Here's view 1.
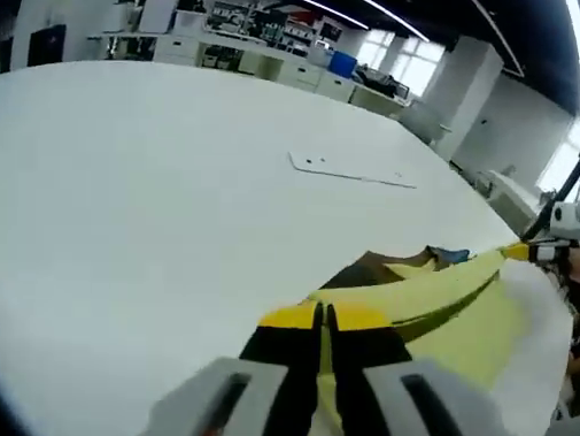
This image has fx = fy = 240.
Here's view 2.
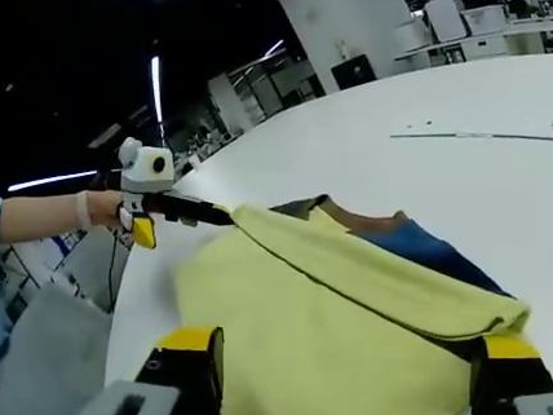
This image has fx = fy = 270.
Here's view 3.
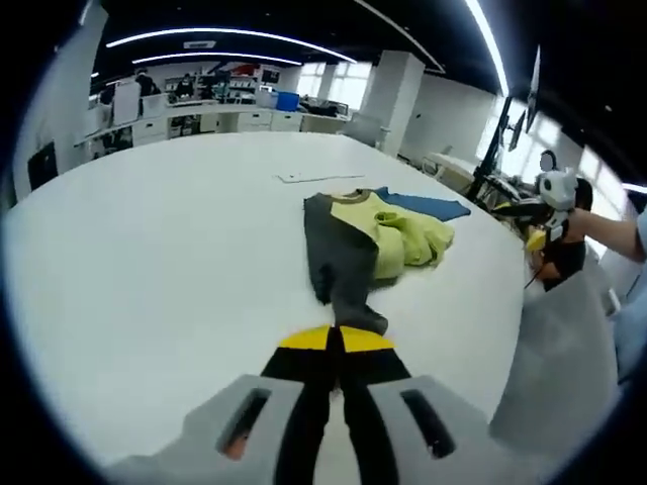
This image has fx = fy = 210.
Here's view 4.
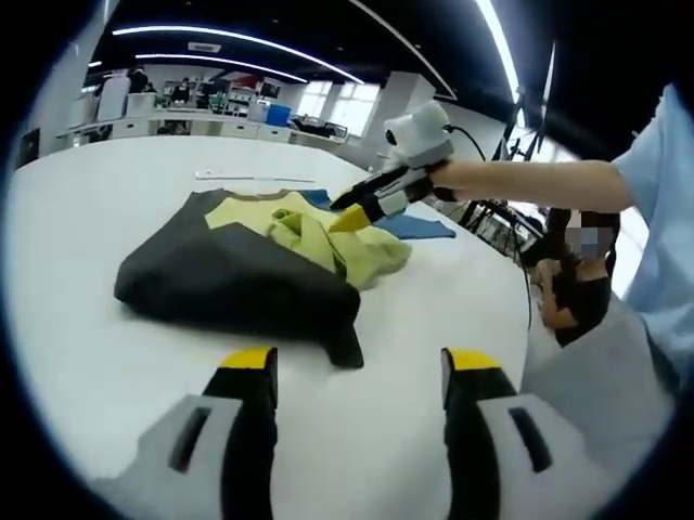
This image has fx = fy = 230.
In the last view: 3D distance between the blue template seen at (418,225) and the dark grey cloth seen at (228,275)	46.2 cm
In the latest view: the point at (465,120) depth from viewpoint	390.7 cm
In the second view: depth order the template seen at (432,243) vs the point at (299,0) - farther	the point at (299,0)
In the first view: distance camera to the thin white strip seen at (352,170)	41.8 cm
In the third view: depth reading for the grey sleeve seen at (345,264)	26.8 cm
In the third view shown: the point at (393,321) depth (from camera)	23.6 cm
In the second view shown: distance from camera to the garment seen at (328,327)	15.9 cm
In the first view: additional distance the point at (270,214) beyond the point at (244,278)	7.1 cm
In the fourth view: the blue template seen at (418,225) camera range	52.7 cm
